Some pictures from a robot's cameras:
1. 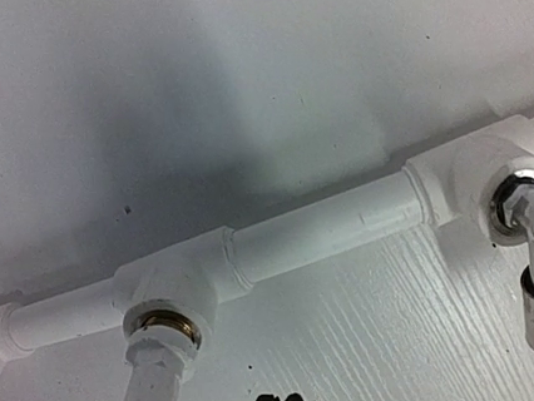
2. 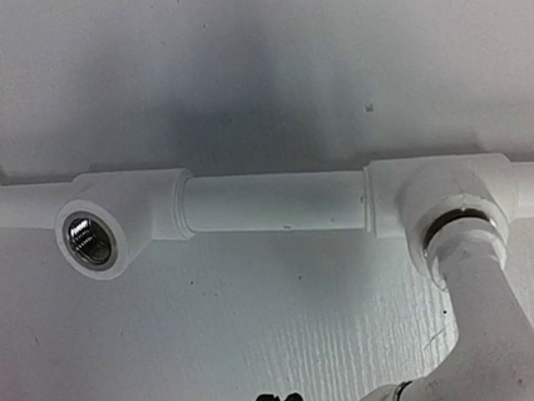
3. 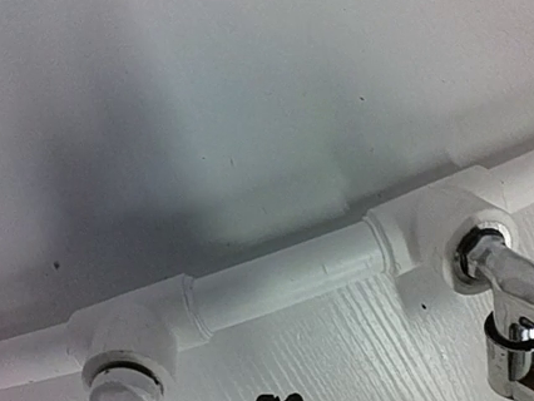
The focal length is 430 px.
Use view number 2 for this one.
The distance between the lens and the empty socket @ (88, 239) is 172 mm.
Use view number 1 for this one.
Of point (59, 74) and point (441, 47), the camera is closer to point (441, 47).
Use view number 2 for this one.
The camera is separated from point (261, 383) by 212 mm.
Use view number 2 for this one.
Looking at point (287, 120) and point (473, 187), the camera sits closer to point (473, 187).
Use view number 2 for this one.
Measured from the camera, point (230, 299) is 215 mm away.
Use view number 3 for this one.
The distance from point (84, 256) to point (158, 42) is 120 mm.
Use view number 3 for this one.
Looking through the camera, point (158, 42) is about 215 mm away.
